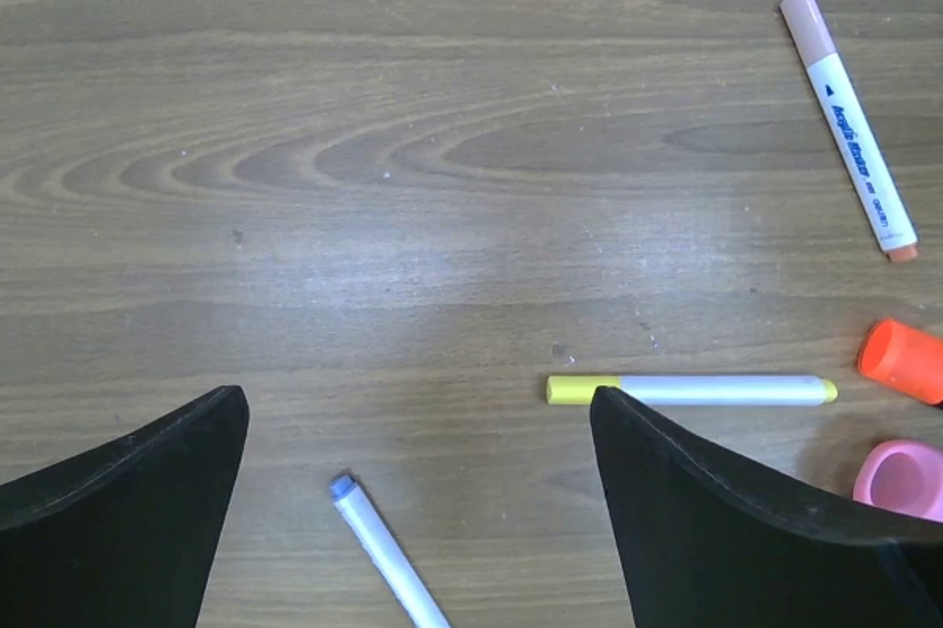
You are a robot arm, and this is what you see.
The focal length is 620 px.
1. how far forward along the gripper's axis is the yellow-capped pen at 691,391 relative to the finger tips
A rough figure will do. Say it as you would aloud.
Sixty-five millimetres
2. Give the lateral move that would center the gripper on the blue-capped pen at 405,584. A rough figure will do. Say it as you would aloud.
Left: ten millimetres
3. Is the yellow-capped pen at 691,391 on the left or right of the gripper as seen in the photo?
Right
